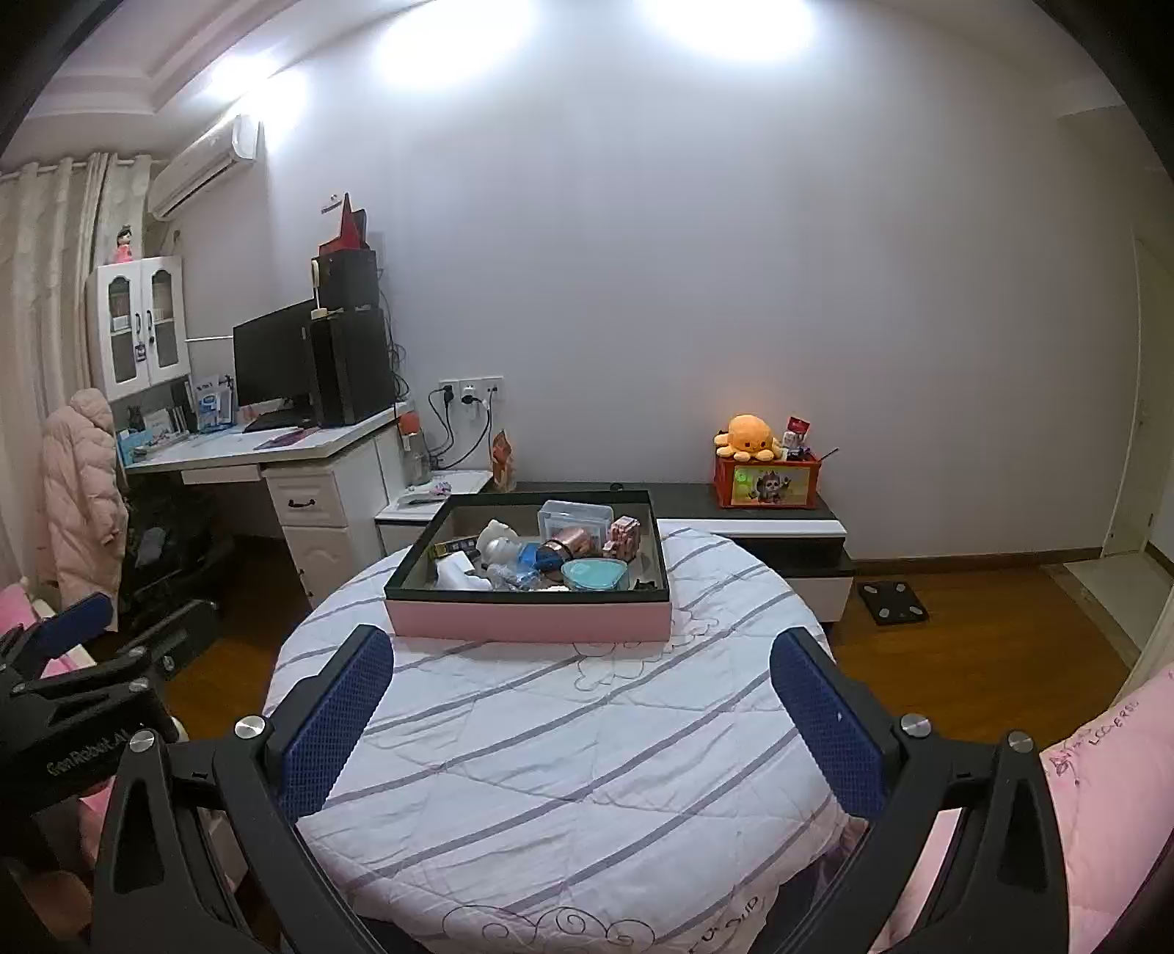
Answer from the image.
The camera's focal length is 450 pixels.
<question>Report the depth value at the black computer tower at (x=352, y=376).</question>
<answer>1285 millimeters.</answer>
